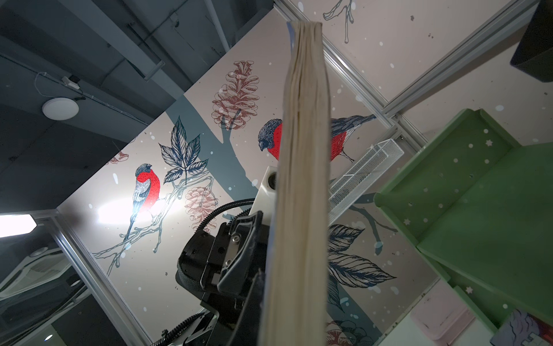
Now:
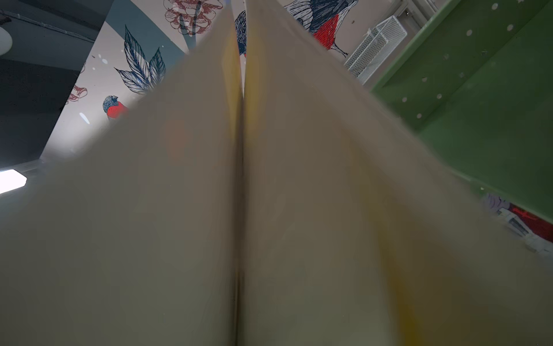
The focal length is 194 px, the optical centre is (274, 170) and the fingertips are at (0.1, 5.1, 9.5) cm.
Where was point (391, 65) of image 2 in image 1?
[396, 175]
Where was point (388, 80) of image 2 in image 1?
[395, 186]
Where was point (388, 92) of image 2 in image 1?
[395, 196]
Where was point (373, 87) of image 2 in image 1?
[381, 190]
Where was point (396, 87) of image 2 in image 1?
[401, 193]
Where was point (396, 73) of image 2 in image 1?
[401, 181]
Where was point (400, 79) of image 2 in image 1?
[405, 186]
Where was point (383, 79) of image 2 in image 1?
[390, 185]
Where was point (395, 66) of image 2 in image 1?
[400, 175]
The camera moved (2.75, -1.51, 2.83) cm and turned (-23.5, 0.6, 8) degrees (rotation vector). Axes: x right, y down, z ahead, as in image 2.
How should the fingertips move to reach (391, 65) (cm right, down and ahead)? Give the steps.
Same point in image 1: (396, 175)
Lens distortion: small
Corrected for the turn = (396, 175) rotated by (23.5, -0.6, -8) degrees = (399, 73)
Shift in x = 399 − 391 = 8 px, too small to triangulate
Depth ≈ 23.8 cm
Right of the camera ≈ 14.3 cm
Down from the camera ≈ -12.0 cm
Offset = (right, down, depth) − fingertips = (14.3, -12.0, 23.8) − (0.1, 5.1, 9.5) = (14.2, -17.1, 14.3) cm
Between the fingers? no
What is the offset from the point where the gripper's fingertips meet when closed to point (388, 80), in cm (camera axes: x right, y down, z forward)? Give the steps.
Same point in image 1: (395, 186)
Lens distortion: small
Corrected for the turn = (395, 186) rotated by (23.5, -0.6, -8) degrees = (396, 86)
Shift in x = 396 − 388 = 8 px, too small to triangulate
Depth ≈ 24.4 cm
Right of the camera ≈ 14.4 cm
Down from the camera ≈ -10.6 cm
Offset = (right, down, depth) − fingertips = (14.4, -10.6, 24.4) − (0.1, 5.1, 9.5) = (14.3, -15.7, 14.9) cm
Between the fingers? no
